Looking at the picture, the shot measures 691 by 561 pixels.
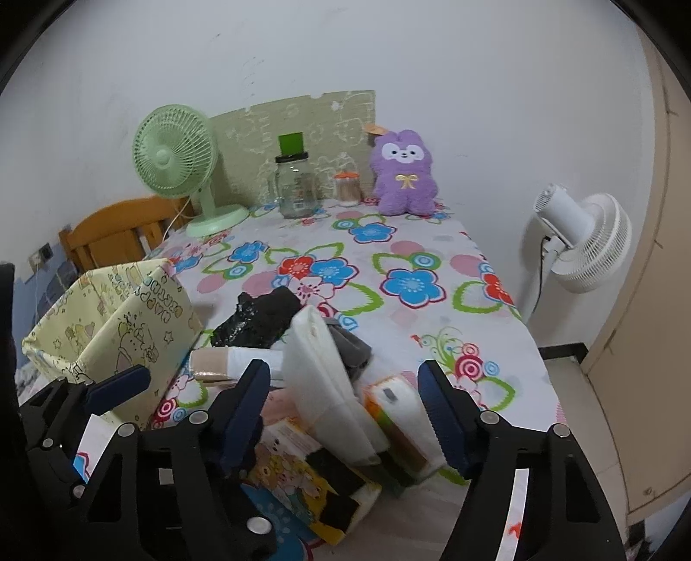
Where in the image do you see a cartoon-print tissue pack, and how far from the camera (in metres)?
(297,474), 0.119 metres

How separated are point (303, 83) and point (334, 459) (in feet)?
2.33

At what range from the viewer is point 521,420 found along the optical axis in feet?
0.53

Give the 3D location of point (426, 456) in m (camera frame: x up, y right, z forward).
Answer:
(-0.070, 0.036, 0.097)

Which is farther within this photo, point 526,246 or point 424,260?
point 526,246

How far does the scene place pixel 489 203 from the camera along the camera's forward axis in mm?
620

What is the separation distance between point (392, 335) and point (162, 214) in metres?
0.81

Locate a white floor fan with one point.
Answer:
(587,241)

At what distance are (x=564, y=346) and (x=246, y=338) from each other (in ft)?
4.42

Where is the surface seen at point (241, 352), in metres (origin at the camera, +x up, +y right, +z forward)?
(-0.045, -0.081, 0.198)

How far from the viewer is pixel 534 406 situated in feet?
0.55

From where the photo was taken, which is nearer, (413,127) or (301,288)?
(301,288)

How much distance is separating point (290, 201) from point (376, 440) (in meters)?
0.51

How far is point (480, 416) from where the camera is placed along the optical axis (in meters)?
0.07

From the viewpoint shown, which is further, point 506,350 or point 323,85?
point 323,85

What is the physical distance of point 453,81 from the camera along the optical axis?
1.453ft

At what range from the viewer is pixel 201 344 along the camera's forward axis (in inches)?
10.46

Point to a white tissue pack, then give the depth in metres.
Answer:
(332,379), 0.125 metres

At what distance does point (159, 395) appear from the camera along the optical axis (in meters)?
0.20

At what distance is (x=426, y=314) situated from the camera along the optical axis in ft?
0.91
